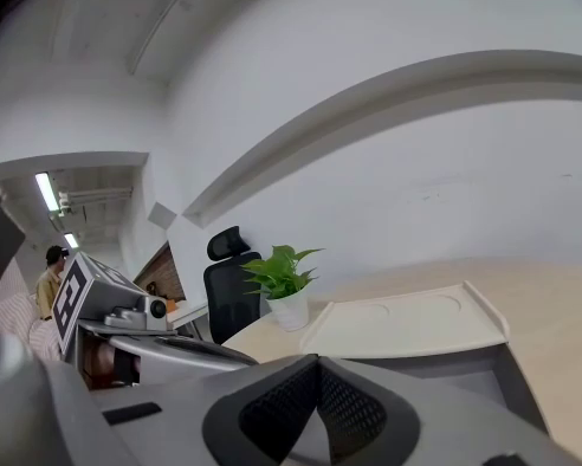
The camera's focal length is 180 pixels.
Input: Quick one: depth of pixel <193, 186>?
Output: 1.26 m
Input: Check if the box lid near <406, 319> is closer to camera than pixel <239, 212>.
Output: Yes
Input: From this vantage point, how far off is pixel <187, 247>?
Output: 1.45 m
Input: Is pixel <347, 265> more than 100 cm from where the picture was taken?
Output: No
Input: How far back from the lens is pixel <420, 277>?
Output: 0.50 m
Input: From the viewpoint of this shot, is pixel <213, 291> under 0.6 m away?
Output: No
